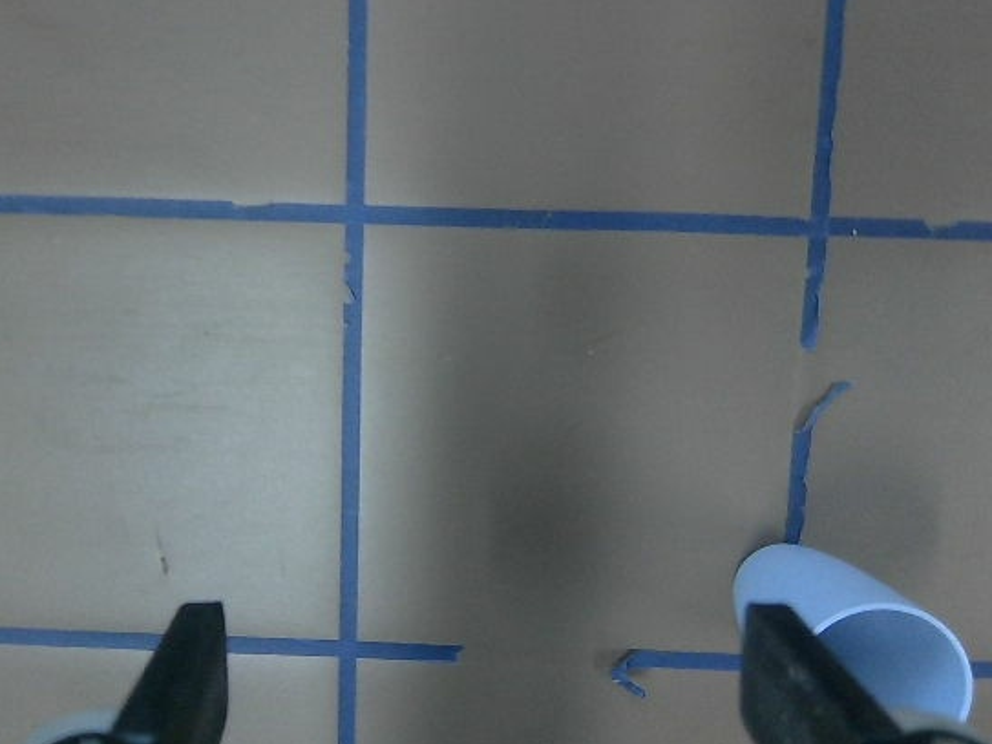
On the wrist cam picture, the cup @ (901,653) is away from where the fingers aim, vertically, by 0.125 metres down.
The forward distance from the fingertips along the approach axis to the cup @ (901,653) is 0.225 metres.
To line the gripper up with the cup @ (901,653), it needs to move 0.215 metres right.
